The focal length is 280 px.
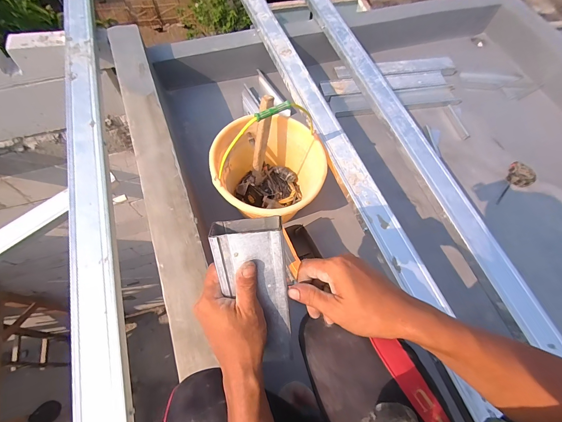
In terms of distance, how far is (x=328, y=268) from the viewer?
0.314 meters

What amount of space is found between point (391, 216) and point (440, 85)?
762 mm

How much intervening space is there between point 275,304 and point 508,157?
1085 mm

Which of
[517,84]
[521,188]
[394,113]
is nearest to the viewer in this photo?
[394,113]

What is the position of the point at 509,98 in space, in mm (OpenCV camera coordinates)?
(959, -474, 1193)

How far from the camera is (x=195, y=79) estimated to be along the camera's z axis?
1.099 m

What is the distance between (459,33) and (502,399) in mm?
1704

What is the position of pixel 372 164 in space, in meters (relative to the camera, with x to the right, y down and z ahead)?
(0.331, -0.166, 1.026)

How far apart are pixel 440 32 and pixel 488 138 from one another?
0.818 m

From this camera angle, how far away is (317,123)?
822 mm

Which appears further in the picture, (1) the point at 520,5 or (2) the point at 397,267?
(1) the point at 520,5

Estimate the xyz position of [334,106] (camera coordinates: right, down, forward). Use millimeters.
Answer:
(210, -413, 1121)

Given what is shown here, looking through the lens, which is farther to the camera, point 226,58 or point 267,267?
point 226,58

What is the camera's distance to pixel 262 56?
112.0 cm

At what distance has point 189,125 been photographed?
102.9cm

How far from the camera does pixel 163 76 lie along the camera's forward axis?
3.426ft

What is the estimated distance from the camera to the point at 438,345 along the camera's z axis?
0.278m

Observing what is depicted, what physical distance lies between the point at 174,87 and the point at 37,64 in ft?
1.360

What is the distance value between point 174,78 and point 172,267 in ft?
2.597

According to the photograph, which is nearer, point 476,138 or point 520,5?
point 476,138

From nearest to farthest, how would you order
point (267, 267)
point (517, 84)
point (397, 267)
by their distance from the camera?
point (267, 267) → point (397, 267) → point (517, 84)

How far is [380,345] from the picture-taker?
1.210 feet

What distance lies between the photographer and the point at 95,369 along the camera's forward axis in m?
0.486
